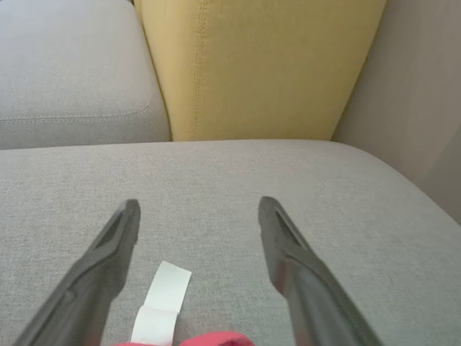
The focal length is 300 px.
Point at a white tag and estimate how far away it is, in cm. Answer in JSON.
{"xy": [165, 298], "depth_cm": 20.6}
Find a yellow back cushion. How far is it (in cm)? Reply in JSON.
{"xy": [260, 34], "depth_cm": 41.2}
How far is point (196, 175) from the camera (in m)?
0.325
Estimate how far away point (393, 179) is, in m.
0.378
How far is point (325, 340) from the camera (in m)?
0.064
